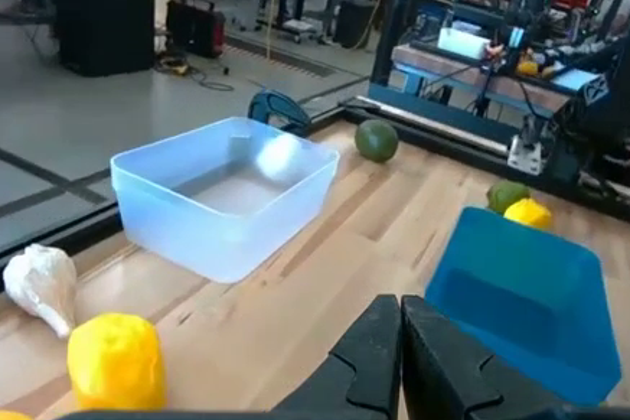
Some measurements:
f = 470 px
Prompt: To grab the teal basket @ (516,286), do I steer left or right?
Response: right

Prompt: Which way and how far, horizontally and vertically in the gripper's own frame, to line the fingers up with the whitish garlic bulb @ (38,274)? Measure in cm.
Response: 21.1 left and 6.5 down

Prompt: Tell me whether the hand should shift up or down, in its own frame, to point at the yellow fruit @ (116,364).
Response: down

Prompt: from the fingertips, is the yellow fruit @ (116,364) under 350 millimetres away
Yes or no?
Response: yes

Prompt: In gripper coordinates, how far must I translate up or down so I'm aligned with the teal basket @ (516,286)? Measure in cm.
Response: 14.2 down

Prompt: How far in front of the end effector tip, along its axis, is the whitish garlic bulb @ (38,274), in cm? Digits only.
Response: 16.5

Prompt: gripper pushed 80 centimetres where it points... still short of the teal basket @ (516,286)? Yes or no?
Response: no

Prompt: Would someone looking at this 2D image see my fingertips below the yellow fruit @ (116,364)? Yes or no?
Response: no

